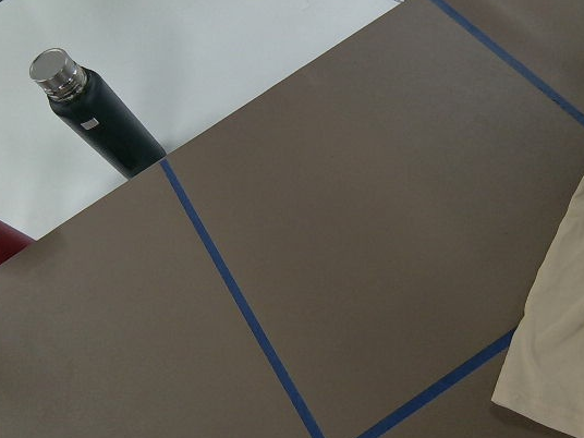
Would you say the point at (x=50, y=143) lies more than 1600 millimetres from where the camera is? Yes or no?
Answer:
No.
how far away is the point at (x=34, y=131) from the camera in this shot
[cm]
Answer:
86.9 centimetres.
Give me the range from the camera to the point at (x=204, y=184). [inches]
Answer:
23.9 inches.
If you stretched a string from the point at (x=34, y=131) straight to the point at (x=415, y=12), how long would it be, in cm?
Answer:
64.8 centimetres.
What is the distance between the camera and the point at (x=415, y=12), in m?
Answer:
0.637 metres.
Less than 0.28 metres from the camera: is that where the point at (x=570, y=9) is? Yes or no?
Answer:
No.
